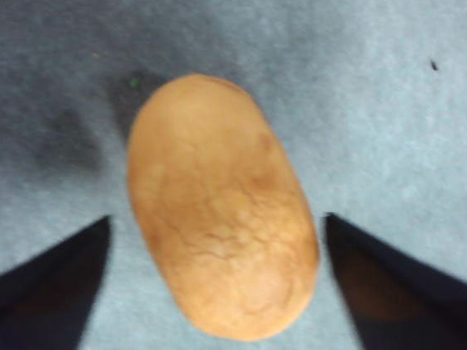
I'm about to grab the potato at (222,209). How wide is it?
About 5.1 cm
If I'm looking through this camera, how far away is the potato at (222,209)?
About 10.8 cm
